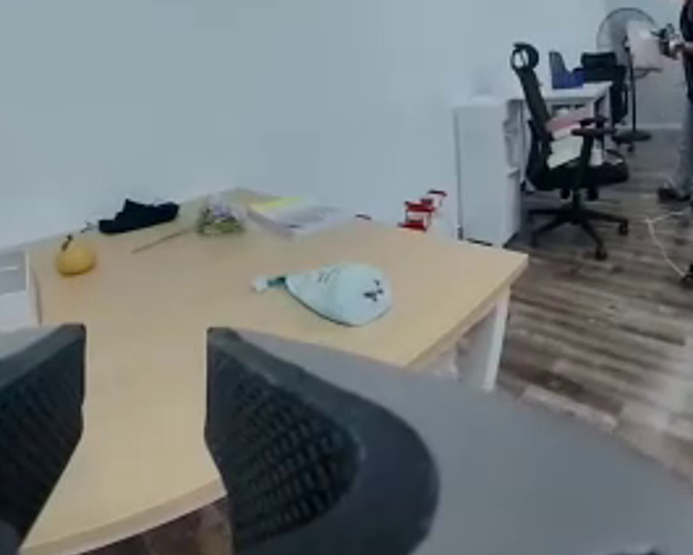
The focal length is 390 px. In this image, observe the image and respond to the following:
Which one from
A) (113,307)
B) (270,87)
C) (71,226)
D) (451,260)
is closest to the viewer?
(113,307)

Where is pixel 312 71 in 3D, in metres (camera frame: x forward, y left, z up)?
(1.550, 0.090, 0.838)

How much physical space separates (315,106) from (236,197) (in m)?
0.591

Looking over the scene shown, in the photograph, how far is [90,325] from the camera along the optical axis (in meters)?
0.601

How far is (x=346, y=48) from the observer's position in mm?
1665

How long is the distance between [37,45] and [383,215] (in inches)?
69.25

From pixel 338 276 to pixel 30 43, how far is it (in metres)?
1.061

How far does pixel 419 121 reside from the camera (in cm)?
219.1

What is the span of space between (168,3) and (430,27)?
1.626 metres

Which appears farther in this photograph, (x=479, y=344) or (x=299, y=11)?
(x=299, y=11)

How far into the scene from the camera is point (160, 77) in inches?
42.31

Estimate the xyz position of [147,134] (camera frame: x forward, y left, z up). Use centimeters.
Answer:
(110.9, 61.7, 44.5)

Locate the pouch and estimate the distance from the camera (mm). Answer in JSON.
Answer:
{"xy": [333, 294], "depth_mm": 642}

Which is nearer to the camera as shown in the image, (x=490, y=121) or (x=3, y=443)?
(x=3, y=443)

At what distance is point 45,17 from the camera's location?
2.391 feet

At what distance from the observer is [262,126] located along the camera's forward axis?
1.441 m

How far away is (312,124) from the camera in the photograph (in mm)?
1623

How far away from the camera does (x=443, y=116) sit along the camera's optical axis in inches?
92.65
